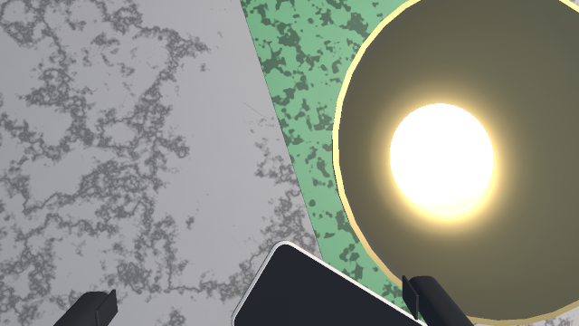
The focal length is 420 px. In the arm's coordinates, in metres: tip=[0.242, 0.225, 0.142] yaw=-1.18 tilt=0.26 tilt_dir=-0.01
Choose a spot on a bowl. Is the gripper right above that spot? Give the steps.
Bowl: at (468, 153)
Where the gripper would land: (251, 250)
Gap right in the picture ~ 0.156 m
Gap up in the picture ~ 0.059 m
Picture right, in the arm's axes = (cos(yaw), sin(yaw)) = (cos(-1.18), sin(-1.18)) = (0.381, -0.925)
Picture up, in the arm's axes = (-sin(yaw), cos(yaw)) = (0.925, 0.381)
Move = gap right * picture right + gap up * picture up = 0.156 * (0.381, -0.925) + 0.059 * (0.925, 0.381) = (0.114, -0.122) m
Goal = tip + move = (0.242, 0.225) + (0.114, -0.122) = (0.356, 0.103) m
Length of the move = sqrt(0.114**2 + (-0.122)**2) = 0.167 m
Lined up (within 0.02 m)? 0.167 >= 0.02, so no
